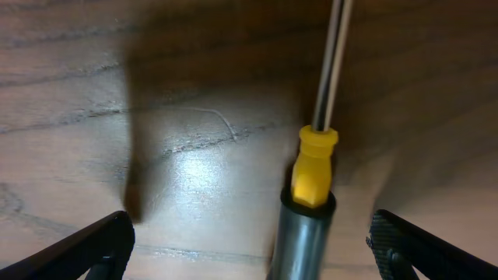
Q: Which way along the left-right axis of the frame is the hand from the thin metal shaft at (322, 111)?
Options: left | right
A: left
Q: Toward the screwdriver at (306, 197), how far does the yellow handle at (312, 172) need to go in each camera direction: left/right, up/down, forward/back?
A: left 1 mm / down 8 mm / forward 3 mm
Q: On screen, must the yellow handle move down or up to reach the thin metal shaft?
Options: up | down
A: up
